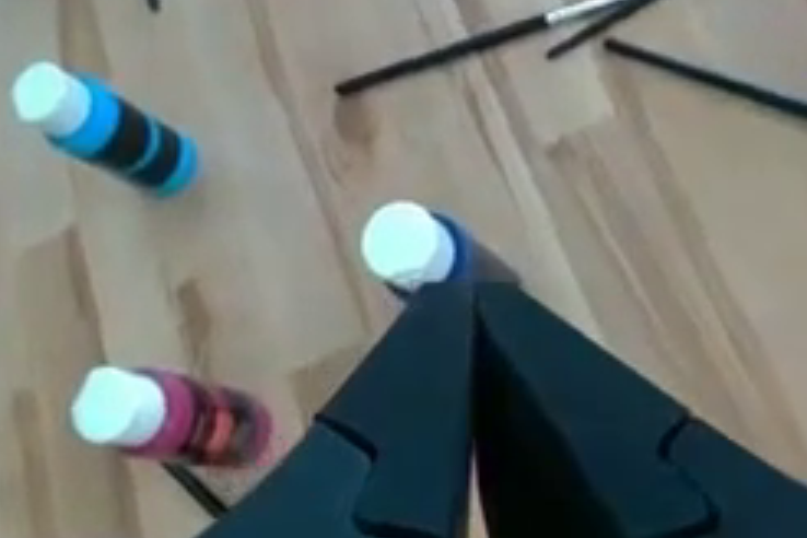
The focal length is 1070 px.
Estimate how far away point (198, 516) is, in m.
0.463
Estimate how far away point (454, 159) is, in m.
0.472
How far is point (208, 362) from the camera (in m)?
0.487
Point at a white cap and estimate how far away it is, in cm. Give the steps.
Pixel: (116, 411)
Opposite edges: (76, 394), (163, 424)
Size in pixels = sqrt((163 - 76)^2 + (424 - 394)^2) = 92 px
Real size ≈ 3.3 cm
Depth = focal length * real size / size in pixels = 1070 * 3.3 / 92 = 38.4 cm
